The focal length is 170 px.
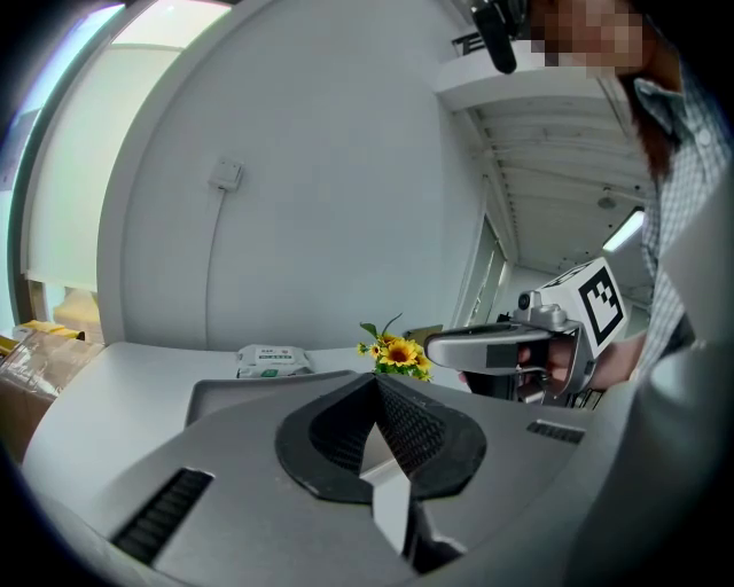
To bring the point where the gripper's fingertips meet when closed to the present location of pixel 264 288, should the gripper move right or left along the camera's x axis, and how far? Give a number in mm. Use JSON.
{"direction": "left", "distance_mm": 361}

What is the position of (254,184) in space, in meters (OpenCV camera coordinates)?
(-0.351, -0.329, 0.411)

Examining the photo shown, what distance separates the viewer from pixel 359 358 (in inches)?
23.23

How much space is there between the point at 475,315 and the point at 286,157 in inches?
148.39

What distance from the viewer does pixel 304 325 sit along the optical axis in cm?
64.9

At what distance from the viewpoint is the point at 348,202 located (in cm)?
62.6

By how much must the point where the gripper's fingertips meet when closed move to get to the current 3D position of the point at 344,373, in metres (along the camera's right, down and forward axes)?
(-0.079, 0.164, 0.330)

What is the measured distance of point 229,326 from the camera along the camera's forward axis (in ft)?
1.543

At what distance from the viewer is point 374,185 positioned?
0.676m

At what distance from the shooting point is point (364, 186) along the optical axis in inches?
25.45

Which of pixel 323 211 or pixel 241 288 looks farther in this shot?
pixel 323 211

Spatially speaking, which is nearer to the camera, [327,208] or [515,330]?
[515,330]

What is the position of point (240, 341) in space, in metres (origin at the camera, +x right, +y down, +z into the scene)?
(-0.447, 0.165, 0.499)

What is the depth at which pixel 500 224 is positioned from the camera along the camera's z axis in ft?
7.880

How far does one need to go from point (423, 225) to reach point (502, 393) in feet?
3.265

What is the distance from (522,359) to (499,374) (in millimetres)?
23

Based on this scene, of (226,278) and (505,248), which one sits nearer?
(226,278)

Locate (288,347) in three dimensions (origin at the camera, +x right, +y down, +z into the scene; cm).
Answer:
(-22.6, 15.1, 43.7)

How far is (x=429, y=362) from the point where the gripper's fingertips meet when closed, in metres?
0.339

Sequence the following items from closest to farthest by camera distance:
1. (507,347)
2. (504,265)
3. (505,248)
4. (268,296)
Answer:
(507,347)
(268,296)
(505,248)
(504,265)

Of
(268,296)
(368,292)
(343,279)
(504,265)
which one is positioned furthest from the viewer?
(504,265)

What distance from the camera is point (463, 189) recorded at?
47.68 inches

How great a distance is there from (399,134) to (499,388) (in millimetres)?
1026

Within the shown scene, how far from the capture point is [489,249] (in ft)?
8.575

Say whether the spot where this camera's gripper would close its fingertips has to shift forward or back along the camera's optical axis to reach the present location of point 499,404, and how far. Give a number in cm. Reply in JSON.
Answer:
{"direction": "back", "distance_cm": 5.9}

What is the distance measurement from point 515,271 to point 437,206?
495.8cm

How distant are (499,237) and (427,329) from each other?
9.104ft
